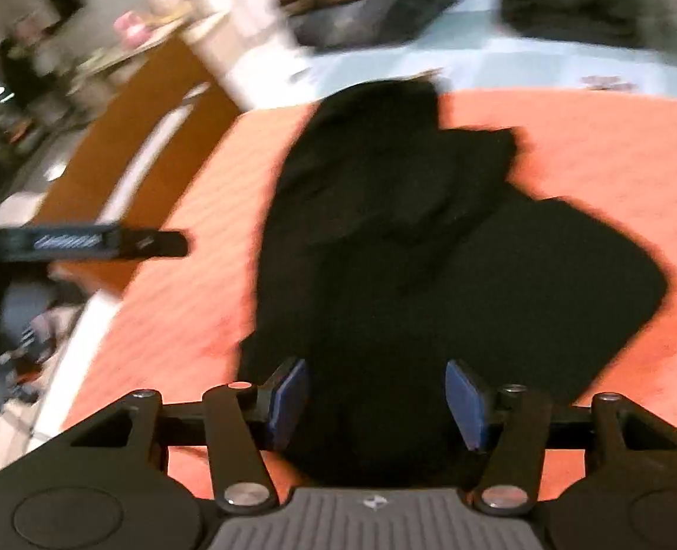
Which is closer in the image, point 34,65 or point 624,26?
point 624,26

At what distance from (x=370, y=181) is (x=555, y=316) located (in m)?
0.179

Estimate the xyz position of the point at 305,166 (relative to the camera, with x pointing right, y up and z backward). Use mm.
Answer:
(-29, 91, -363)

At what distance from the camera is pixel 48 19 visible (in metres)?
2.997

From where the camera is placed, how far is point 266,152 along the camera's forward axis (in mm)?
491

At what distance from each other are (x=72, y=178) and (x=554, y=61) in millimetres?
632

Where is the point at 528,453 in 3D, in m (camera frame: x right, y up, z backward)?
(0.032, -0.031, -0.066)

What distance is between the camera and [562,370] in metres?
0.241

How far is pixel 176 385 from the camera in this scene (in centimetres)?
37.8

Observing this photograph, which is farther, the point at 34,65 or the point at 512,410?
the point at 34,65

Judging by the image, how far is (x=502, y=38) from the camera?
42.8 centimetres

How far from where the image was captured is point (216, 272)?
1.399 ft

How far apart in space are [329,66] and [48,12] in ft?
13.955

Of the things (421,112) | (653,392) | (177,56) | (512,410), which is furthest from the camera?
(177,56)

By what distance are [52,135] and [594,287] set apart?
206.54 inches

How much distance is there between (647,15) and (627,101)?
0.600 ft

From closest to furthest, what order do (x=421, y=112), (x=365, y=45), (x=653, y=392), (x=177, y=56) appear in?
1. (x=653, y=392)
2. (x=421, y=112)
3. (x=365, y=45)
4. (x=177, y=56)

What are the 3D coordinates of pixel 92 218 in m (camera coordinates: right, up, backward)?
(-0.355, 0.077, -0.558)

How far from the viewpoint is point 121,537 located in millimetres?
46

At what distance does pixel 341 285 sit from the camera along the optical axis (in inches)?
12.79

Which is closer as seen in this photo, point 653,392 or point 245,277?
point 653,392

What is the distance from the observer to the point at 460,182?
13.04 inches

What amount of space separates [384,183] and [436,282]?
94 millimetres
